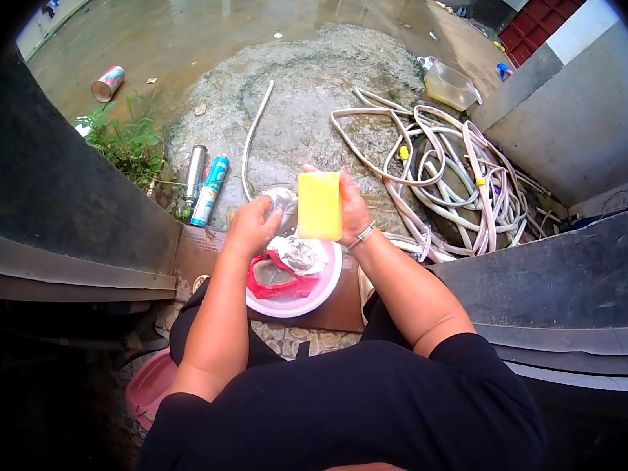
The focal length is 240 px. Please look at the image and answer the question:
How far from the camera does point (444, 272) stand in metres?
0.697

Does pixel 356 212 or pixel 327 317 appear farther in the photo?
pixel 327 317

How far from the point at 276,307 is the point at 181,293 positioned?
0.353 metres

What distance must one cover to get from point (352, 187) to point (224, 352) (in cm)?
29.0

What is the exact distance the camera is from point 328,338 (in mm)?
786

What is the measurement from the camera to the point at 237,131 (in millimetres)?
989

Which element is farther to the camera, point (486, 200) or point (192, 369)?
point (486, 200)

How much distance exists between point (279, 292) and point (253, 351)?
1.006 ft

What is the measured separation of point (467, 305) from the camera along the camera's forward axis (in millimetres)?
553

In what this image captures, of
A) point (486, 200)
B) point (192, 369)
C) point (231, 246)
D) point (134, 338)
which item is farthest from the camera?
point (486, 200)

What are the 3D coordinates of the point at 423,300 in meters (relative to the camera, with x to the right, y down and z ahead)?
(0.157, 0.093, 0.315)

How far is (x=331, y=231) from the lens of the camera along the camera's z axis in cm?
36.4

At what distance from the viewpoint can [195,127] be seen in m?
0.942

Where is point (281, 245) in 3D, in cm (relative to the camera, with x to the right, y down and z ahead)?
(-10.4, 3.2, 77.0)

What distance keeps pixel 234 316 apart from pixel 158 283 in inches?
17.36

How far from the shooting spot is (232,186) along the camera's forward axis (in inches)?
35.98

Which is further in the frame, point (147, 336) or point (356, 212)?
point (147, 336)

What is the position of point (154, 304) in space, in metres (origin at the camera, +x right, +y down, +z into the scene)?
(-0.564, 0.235, 0.692)

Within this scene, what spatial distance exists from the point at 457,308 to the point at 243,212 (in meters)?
0.366

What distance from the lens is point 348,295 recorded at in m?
0.803

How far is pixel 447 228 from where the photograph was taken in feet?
3.129

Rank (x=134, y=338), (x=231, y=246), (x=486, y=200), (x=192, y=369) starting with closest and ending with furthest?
(x=192, y=369), (x=231, y=246), (x=134, y=338), (x=486, y=200)

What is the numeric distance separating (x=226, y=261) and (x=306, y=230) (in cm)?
13.2
